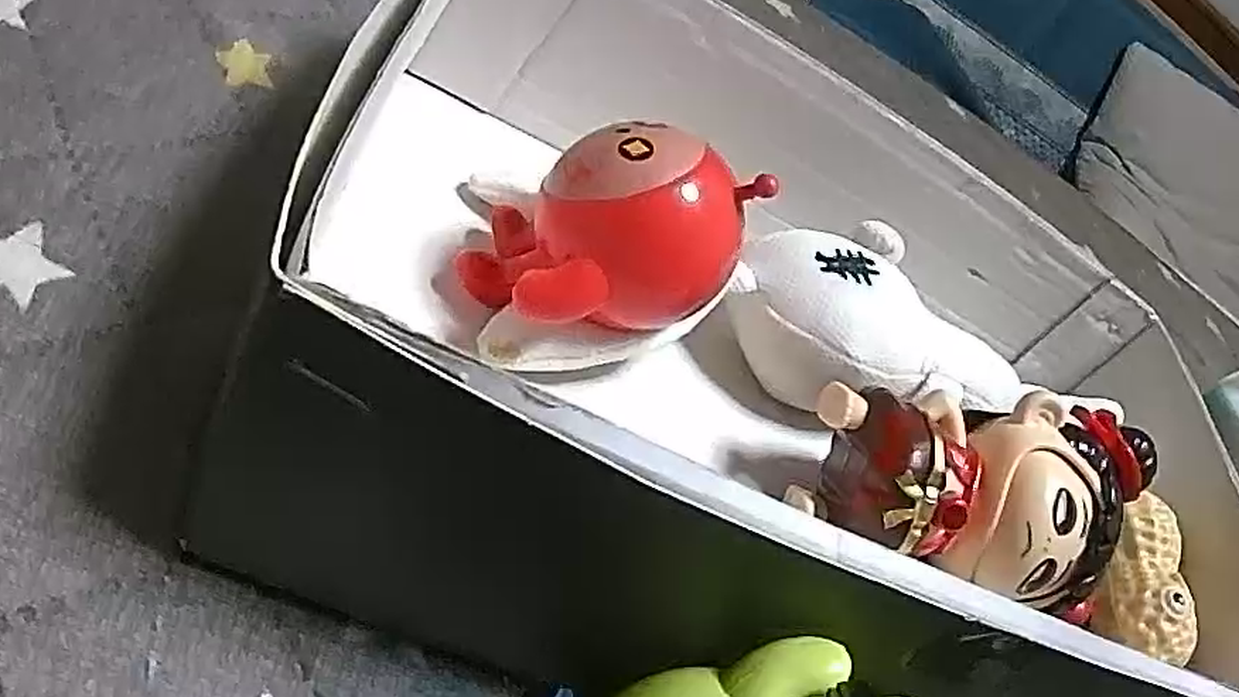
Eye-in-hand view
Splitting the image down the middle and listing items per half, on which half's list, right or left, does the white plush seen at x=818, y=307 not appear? left
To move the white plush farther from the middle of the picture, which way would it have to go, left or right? right
